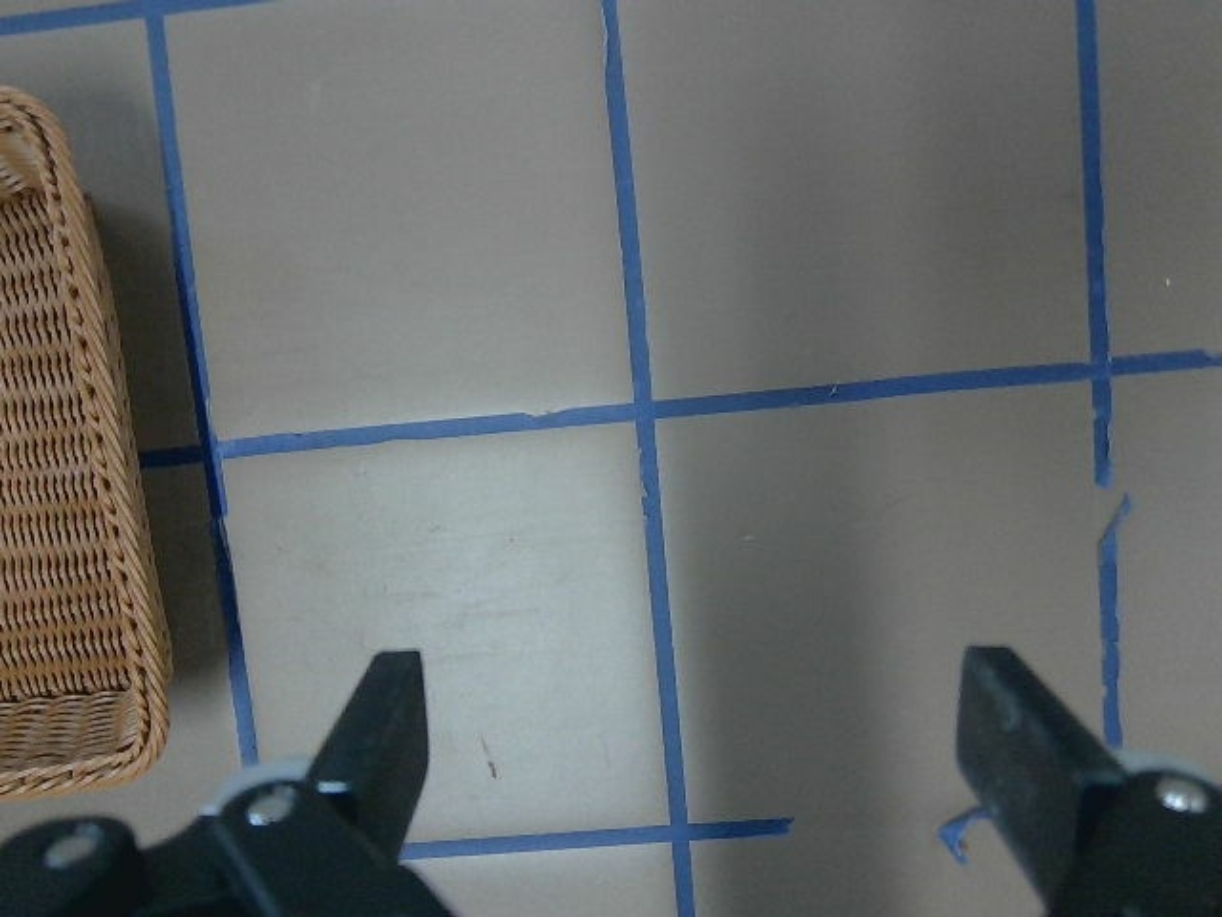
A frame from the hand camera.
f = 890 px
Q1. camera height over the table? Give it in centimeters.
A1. The camera is at 47.6 cm.

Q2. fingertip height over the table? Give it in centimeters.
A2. The tips are 32.1 cm up.

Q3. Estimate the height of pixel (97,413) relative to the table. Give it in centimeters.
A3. It's 6.2 cm up.

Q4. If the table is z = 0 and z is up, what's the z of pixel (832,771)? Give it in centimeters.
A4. Its height is 0.0 cm.

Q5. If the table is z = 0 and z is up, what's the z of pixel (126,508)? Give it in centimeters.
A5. Its height is 6.3 cm.

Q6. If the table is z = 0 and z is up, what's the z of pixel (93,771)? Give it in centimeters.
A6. Its height is 6.5 cm.

